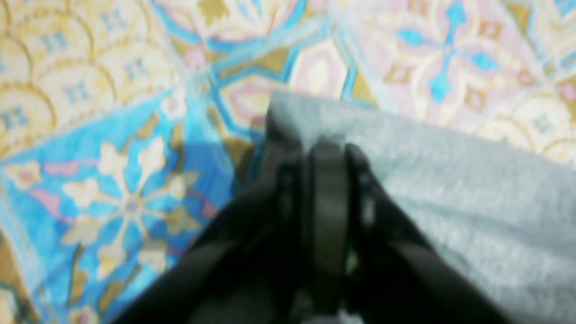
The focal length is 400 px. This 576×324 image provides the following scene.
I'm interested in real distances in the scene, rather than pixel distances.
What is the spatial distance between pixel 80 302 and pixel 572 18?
29.1 centimetres

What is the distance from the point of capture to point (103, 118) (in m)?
0.192

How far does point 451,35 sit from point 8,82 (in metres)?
0.218

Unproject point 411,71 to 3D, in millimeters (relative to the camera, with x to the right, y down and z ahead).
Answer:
(64, -46, 207)

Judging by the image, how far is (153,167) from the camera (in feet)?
0.608

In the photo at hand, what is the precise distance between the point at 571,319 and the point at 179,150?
0.614 feet

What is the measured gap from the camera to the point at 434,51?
0.695ft

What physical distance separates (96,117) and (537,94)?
22.1cm

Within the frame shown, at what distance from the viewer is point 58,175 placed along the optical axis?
18.3cm

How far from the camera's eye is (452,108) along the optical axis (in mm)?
203

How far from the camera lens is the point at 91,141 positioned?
0.188m

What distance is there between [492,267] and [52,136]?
0.665 ft

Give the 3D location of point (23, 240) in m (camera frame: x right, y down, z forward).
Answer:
(-0.109, 0.033, 0.174)

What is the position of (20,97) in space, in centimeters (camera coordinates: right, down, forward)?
(-12.0, -2.8, 19.4)

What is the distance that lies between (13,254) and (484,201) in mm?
200

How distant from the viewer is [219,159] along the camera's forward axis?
188 millimetres

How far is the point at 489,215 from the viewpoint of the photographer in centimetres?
17.0

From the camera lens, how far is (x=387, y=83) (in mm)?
205
